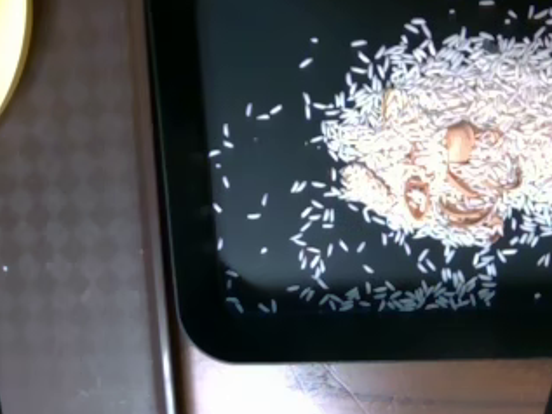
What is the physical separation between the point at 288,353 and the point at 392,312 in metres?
0.057

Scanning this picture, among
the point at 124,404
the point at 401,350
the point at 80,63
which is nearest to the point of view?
the point at 401,350

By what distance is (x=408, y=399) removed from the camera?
0.283 metres

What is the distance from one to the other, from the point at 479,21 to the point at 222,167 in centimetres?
13.5

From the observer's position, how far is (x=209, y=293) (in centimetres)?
27.6

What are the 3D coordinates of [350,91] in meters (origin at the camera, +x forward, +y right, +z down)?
(0.263, 0.035, -0.054)

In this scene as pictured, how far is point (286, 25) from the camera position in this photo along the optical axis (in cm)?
26.3

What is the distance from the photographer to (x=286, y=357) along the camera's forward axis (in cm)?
25.0

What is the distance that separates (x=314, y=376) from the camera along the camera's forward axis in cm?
28.7

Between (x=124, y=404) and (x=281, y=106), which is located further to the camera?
(x=124, y=404)

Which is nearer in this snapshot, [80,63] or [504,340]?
[504,340]

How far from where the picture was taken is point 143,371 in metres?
0.294

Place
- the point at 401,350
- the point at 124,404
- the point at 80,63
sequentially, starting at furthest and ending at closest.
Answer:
the point at 124,404, the point at 80,63, the point at 401,350

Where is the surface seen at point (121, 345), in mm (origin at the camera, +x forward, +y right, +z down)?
(294, -81, 73)

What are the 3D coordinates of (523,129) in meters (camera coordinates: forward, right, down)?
(0.255, 0.111, -0.035)

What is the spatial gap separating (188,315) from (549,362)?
17.4 cm

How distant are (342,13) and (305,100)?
42 millimetres

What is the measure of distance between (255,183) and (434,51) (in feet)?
0.336

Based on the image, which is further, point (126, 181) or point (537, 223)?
point (126, 181)

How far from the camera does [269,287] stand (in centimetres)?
28.1

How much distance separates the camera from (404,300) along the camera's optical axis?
0.897 feet

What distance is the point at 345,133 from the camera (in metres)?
0.266

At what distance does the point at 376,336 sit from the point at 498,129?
11.0cm
